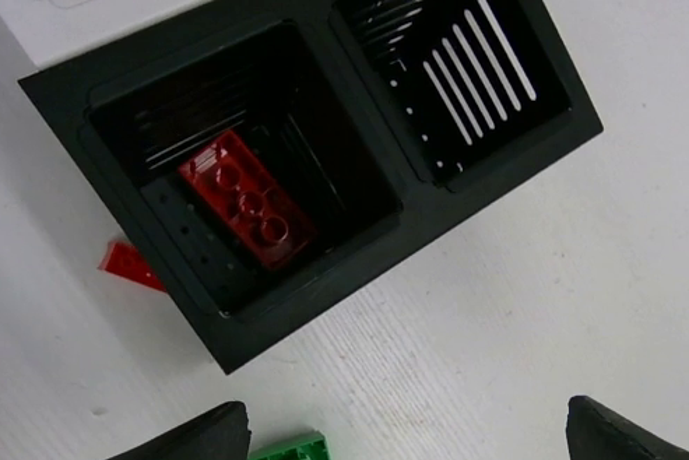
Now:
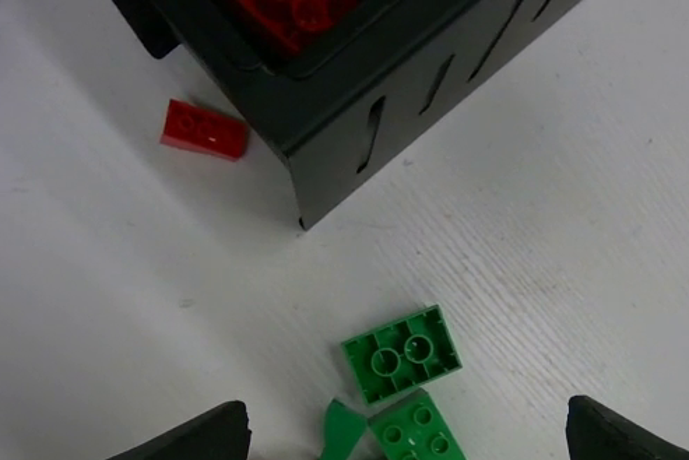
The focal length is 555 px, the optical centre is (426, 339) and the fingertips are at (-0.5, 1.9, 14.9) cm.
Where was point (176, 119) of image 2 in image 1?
[119, 258]
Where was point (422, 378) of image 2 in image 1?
out of view
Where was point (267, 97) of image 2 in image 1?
[219, 334]
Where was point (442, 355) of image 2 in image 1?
out of view
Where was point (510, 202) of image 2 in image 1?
[395, 350]
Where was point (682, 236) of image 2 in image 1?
[526, 389]
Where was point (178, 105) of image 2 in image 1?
[123, 247]
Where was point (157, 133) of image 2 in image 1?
[96, 262]
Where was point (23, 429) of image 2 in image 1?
out of view
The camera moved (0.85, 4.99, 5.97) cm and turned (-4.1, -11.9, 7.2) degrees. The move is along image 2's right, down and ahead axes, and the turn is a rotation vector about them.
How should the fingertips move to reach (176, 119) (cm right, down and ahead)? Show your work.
In image 1: (119, 258)
Lens distortion: small
Corrected for the turn = (119, 258) rotated by (4.1, 11.9, -7.2) degrees = (244, 255)
Shift in y = 255 - 119 = 136 px
Pixels from centre = 255 - 339 = -84 px
Depth = (focal length * move down - pixels from centre * move ahead) / shift = (555 * 4.99 - (-84) * 5.97) / 136 = (2769.45 - (-501.48)) / 136 = 3270.93 / 136 = 24.1 cm
Right of the camera = (x - centre x) * depth / focal length = (176 - 426) * 24.1 / 555 = -10.9 cm
Down from the camera = (y - centre y) * depth / focal length = (119 - 339) * 24.1 / 555 = -9.6 cm
From the fingertips = (right, down, depth) - fingertips = (-10.9, -9.6, 24.1) - (-0.5, 1.9, 14.9) = (-10.4, -11.5, 9.2) cm
Between the fingers? no
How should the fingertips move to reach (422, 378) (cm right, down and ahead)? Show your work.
In image 1: out of view, so can't triangulate
Depth by eye: about 25.6 cm
Right of the camera = (x - centre x) * depth / focal length = (422 - 426) * 25.6 / 555 = -0.2 cm
Down from the camera = (y - centre y) * depth / focal length = (378 - 339) * 25.6 / 555 = 1.8 cm
From the fingertips = (right, down, depth) - fingertips = (-0.2, 1.8, 25.6) - (-0.5, 1.9, 14.9) = (0.3, -0.1, 10.7) cm
Between the fingers? no
